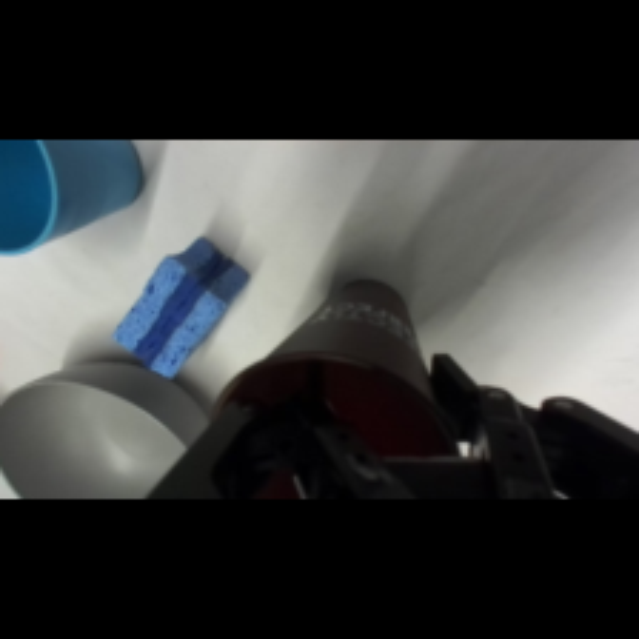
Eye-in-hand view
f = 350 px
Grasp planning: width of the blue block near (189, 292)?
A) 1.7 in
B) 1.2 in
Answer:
A) 1.7 in
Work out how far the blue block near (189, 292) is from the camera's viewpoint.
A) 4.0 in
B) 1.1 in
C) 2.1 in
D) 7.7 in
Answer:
D) 7.7 in
